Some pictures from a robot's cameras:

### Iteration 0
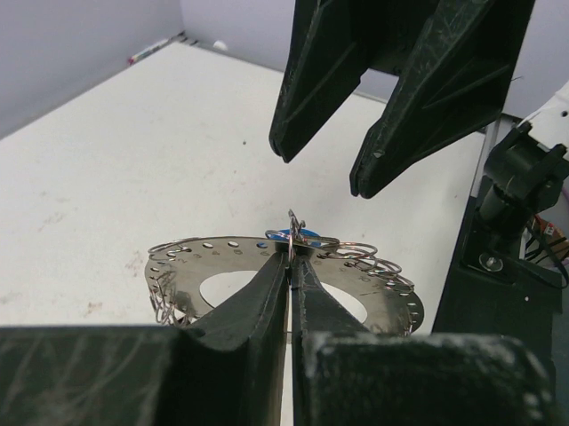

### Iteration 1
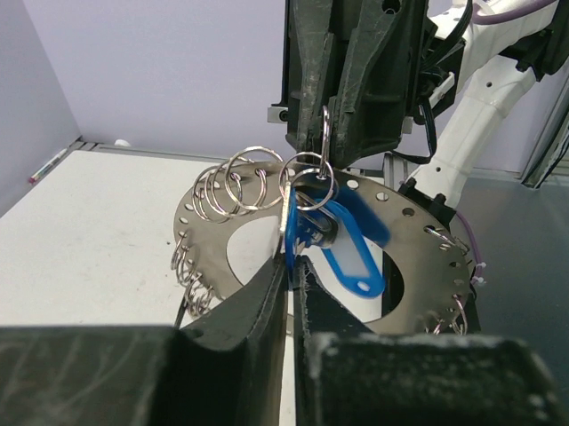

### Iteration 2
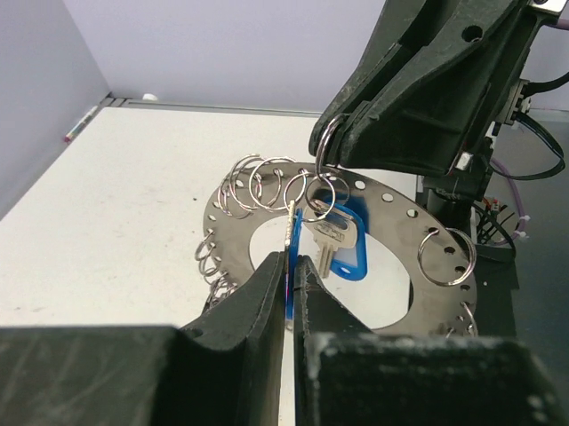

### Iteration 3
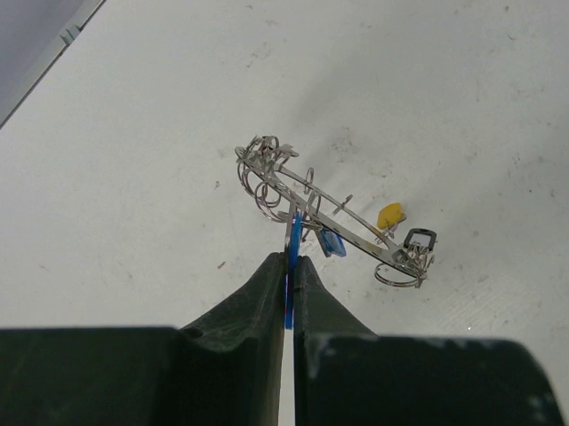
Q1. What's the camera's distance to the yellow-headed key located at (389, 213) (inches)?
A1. 15.3 inches

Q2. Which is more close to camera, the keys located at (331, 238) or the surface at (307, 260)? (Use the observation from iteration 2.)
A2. the surface at (307, 260)

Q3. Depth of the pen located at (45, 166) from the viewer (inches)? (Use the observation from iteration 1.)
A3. 34.5 inches

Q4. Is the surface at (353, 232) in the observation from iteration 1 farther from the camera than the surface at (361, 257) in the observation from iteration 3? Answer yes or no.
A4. no

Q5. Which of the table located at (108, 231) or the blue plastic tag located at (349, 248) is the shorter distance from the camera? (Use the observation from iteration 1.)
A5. the blue plastic tag

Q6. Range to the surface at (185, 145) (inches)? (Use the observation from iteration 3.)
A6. 18.3 inches

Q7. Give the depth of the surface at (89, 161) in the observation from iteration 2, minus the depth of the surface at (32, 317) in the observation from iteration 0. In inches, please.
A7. 13.9 inches

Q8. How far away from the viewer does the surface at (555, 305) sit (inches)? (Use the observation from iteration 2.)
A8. 18.1 inches

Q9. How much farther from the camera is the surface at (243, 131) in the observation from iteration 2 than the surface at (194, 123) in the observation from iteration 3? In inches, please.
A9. 12.5 inches

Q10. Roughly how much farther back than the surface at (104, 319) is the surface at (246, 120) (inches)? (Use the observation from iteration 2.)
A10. 9.9 inches

